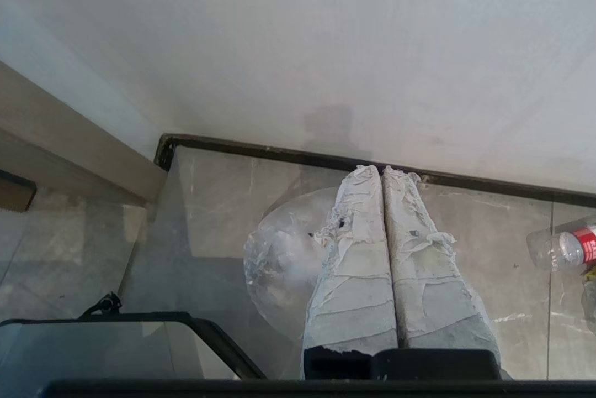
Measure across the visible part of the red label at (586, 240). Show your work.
Physical size: about 6.0 cm
Endpoints: (582, 228), (594, 260)
Size in pixels = sqrt((594 - 582)^2 + (260 - 228)^2) = 34 px
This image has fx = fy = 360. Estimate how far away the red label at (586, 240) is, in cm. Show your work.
Distance from the camera = focal length * physical size / size in pixels = 360 * 6.0 / 34 = 63.5 cm
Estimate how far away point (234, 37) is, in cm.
42.5
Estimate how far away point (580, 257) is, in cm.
64.6
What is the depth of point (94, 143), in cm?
56.8
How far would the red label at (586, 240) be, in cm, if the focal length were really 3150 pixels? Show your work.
Distance from the camera = focal length * physical size / size in pixels = 3150 * 6.0 / 34 = 555.9 cm
